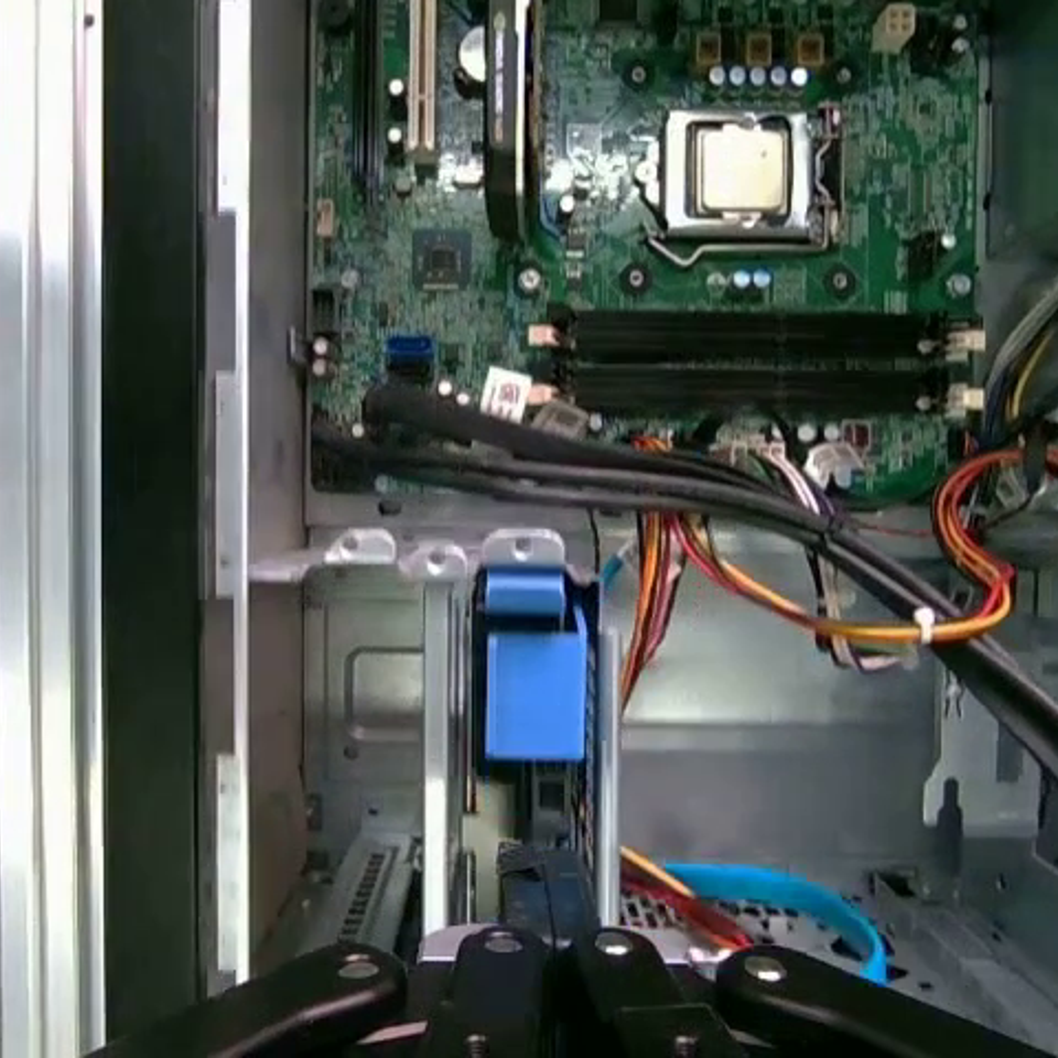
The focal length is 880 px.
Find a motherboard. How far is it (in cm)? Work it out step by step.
Location: (605, 219)
Endpoints: (309, 250), (975, 250)
Span in the image = 975 − 309 = 666 px
Actual span ≈ 24.6 cm
Depth = focal length × actual span ÷ span in the image = 880 × 24.6 ÷ 666 = 32.5 cm
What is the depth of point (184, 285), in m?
0.167
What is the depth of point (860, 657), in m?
0.296
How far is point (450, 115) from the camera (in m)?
0.320
